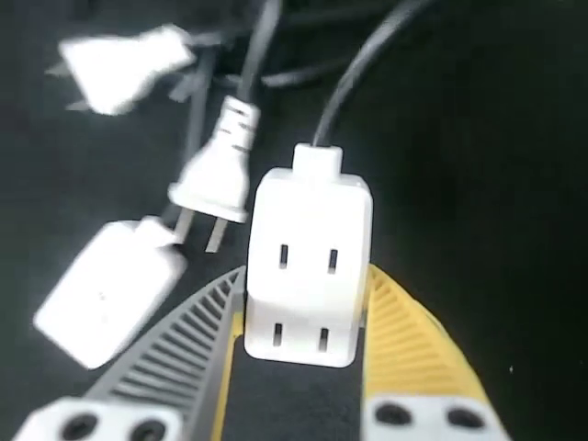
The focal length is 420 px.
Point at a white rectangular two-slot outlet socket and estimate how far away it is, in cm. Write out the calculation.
Position in the image: (310, 229)
Edges: (297, 362), (317, 180)
Apparent size = sqrt((317 - 297)**2 + (362 - 180)**2) = 183 px
Actual size ~ 4.9 cm
Depth = focal length * actual size / apparent size = 420 * 4.9 / 183 = 11.2 cm
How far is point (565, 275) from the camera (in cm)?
14.3
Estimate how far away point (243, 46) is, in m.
0.146
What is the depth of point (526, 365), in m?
0.149
